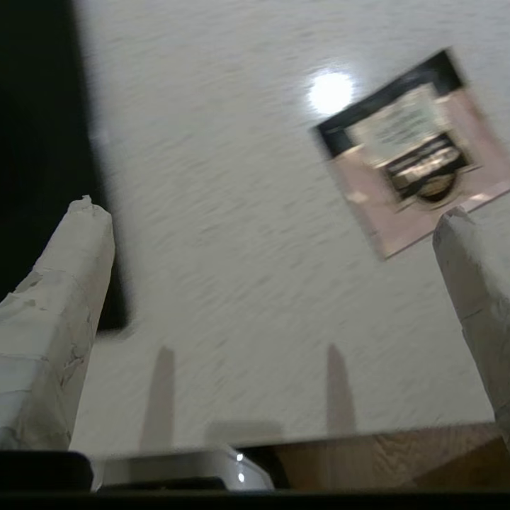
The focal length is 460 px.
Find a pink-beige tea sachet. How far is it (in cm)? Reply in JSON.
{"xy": [415, 151], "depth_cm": 27.0}
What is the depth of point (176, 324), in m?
0.286
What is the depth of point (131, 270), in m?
0.289
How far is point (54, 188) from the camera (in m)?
0.287
